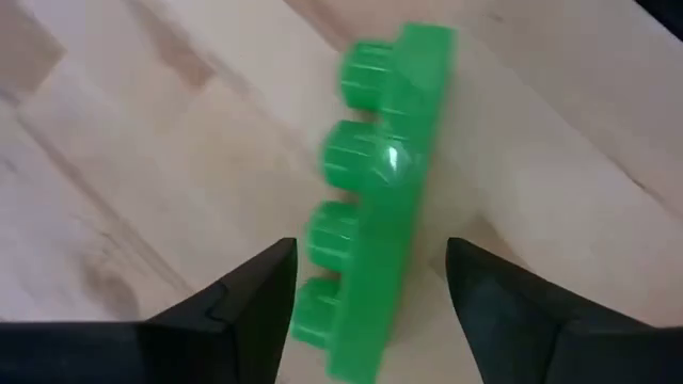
Question: In camera terms, does the TCP go up or down to point at the long green block at (385, 192)?
Answer: up

Question: In the approach direction, what's the distance between the fingertips and the long green block at (385, 192)?
Answer: 0.3 inches

